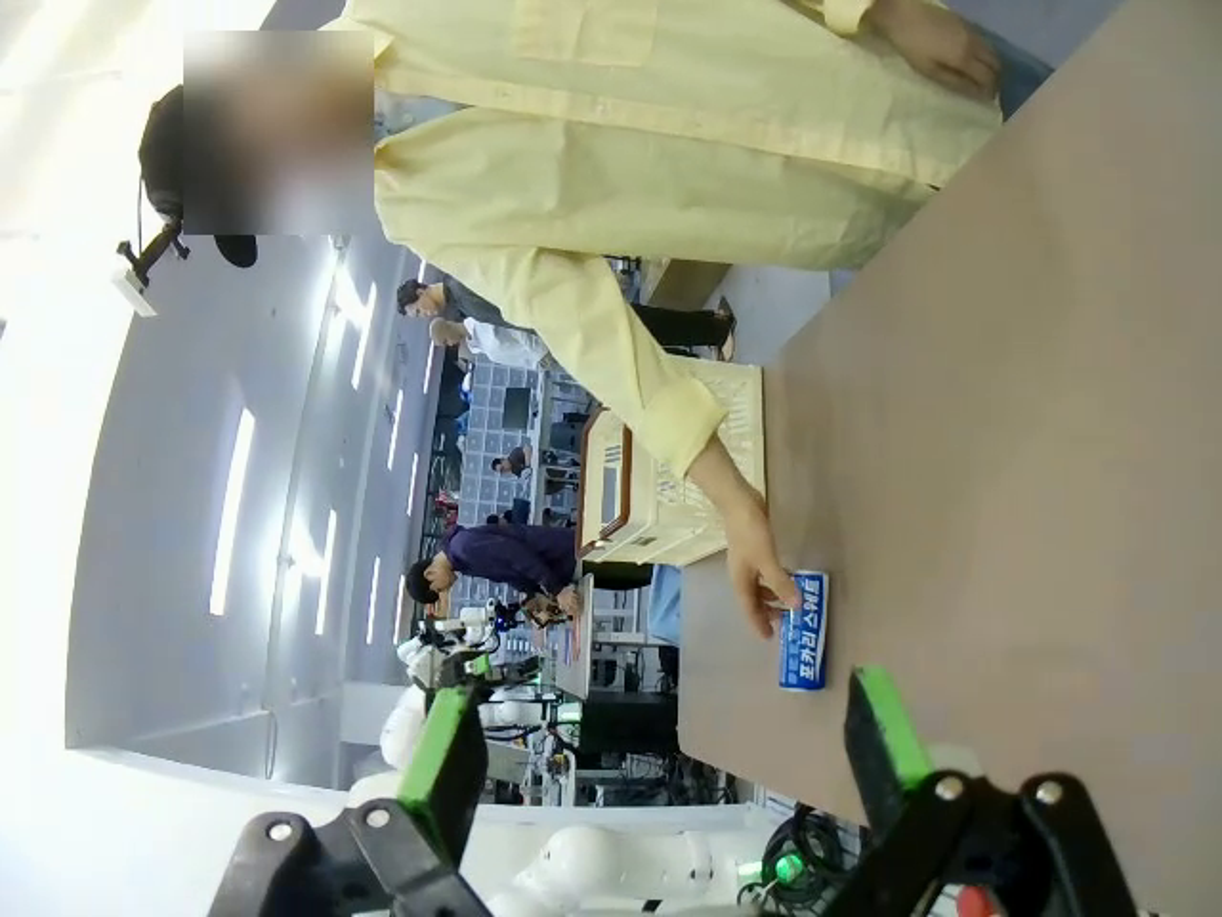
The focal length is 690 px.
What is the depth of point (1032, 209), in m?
0.440
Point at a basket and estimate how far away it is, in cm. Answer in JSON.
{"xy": [642, 514], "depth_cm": 92.0}
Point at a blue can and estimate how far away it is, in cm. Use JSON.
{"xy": [804, 629], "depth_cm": 74.2}
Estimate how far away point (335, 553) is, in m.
4.694
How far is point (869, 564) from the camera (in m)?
0.711
